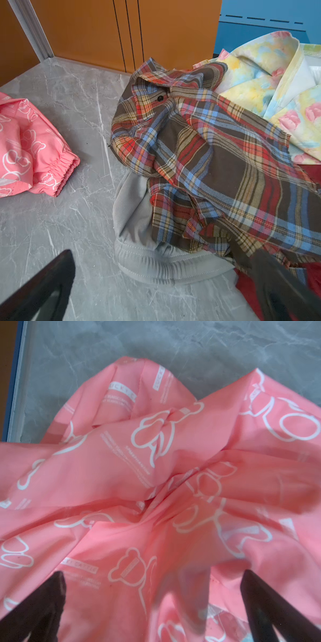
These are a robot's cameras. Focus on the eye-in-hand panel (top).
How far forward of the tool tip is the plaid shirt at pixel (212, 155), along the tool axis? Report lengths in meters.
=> Around 0.122 m to go.
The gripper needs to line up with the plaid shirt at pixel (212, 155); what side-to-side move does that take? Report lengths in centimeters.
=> It's 5.8 cm right.
